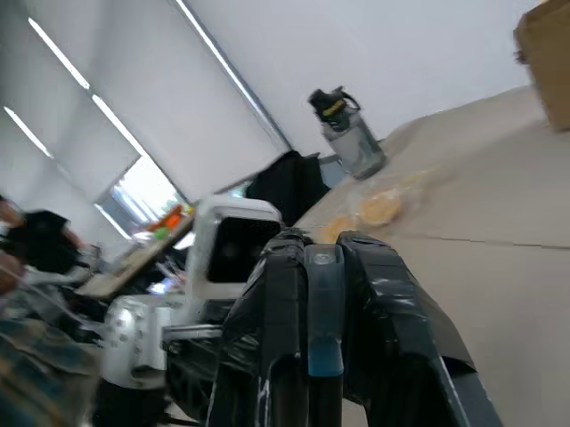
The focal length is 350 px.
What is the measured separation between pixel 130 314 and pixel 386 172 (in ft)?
1.807

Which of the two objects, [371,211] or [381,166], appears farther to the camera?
[381,166]

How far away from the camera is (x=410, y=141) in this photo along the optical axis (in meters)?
0.718

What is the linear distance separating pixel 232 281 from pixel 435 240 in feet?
0.959

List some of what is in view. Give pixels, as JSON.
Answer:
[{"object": "barrel", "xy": [324, 338]}]

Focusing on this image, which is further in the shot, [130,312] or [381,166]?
[381,166]

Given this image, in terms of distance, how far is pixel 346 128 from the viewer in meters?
0.693

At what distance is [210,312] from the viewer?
0.194 meters

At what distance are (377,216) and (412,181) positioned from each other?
0.079 m

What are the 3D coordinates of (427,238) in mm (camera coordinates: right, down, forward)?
(175, 31, 421)

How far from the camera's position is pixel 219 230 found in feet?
0.621

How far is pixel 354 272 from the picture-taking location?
0.073 m

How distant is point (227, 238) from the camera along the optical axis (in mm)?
192

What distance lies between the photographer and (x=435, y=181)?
0.513 m

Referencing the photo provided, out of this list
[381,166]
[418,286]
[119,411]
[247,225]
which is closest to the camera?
[418,286]

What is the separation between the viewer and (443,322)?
61 mm

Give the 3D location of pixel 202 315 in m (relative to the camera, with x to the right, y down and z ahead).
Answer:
(-0.044, 0.057, 0.196)

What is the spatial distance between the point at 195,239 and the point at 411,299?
153 millimetres
